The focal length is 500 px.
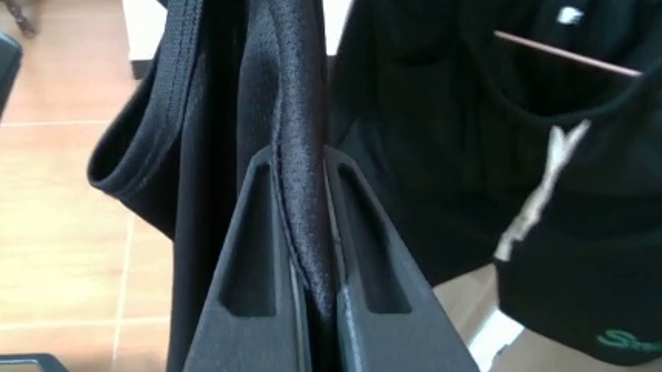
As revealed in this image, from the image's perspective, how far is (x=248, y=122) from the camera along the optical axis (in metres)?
0.138

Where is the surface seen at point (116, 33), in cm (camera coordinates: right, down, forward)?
(-92.1, -66.1, 201.9)

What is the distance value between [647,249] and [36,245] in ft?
4.399

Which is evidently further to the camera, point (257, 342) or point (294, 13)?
point (294, 13)

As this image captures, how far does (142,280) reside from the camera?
1.252 meters

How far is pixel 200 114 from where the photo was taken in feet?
0.469

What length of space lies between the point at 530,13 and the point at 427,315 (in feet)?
1.395

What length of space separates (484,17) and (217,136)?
34.1 cm

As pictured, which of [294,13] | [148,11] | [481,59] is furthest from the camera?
[148,11]

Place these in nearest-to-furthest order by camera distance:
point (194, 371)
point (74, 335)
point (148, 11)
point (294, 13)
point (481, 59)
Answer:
point (194, 371)
point (294, 13)
point (481, 59)
point (74, 335)
point (148, 11)

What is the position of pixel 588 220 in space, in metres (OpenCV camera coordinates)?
(0.242, 0.033, 0.502)

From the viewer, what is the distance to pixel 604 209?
49.1 cm

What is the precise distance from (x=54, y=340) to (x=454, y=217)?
1018 mm

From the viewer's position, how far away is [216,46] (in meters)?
0.143

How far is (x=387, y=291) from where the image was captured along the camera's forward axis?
0.314ft

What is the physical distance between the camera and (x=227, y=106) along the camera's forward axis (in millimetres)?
148

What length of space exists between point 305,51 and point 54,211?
1.475m

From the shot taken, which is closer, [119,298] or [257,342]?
[257,342]

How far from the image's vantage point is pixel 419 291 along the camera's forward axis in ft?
0.308

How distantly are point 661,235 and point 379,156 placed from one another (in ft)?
0.873

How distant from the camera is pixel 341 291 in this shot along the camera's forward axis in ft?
0.306

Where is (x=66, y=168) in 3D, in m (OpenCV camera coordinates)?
(-0.829, -0.056, 1.463)

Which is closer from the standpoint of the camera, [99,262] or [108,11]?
[99,262]
